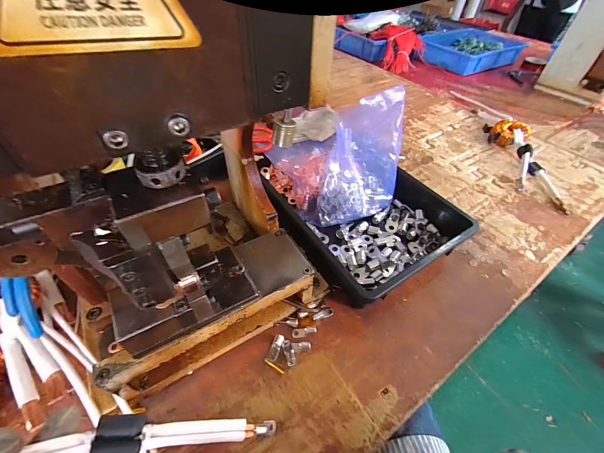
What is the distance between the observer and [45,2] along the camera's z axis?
0.105 m

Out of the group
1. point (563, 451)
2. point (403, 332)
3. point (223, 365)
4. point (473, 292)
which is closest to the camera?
point (223, 365)

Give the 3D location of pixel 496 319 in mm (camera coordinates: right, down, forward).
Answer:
(280, 133, 402)

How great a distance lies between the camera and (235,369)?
1.132ft

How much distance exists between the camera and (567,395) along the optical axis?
37.80 inches

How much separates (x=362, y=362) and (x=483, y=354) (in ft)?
3.392

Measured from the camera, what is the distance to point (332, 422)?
1.028 feet

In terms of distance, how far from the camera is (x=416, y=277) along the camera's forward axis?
1.461 feet

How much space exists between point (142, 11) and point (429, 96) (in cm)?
95.5

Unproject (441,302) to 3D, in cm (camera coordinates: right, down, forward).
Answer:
(21.0, 11.4, 41.9)

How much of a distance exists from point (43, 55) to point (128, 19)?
0.037 m

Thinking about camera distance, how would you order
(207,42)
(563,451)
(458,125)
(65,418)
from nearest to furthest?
(207,42) < (65,418) < (458,125) < (563,451)

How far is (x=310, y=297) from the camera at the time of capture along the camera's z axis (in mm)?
385

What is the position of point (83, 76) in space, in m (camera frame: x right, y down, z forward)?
(-0.097, -0.067, 0.125)

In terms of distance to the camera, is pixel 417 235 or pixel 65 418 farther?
pixel 417 235

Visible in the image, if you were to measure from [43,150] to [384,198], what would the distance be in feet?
1.549

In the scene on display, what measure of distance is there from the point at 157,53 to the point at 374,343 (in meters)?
0.381

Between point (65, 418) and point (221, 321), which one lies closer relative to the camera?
point (65, 418)

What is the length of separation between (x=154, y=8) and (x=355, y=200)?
0.388 m

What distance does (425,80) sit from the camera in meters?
1.015

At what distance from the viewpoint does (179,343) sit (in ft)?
0.946

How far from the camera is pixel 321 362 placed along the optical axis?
0.355 meters

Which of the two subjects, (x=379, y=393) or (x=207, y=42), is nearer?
(x=207, y=42)
